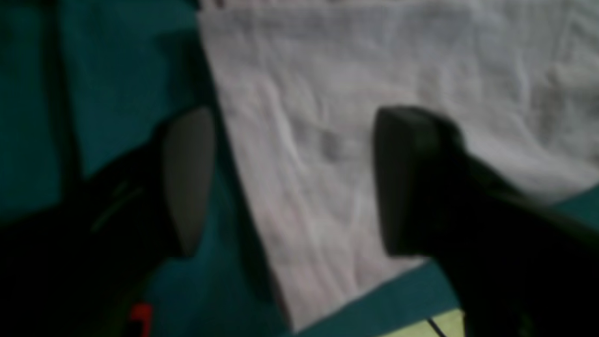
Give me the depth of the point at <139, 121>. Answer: 15.2 centimeters
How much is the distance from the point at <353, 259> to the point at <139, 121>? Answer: 12.0 centimeters
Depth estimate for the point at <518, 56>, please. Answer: 21.7 centimeters
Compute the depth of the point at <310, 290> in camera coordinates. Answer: 17.2 centimeters
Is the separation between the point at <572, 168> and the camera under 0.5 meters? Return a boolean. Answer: true
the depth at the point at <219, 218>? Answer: 16.3 centimeters
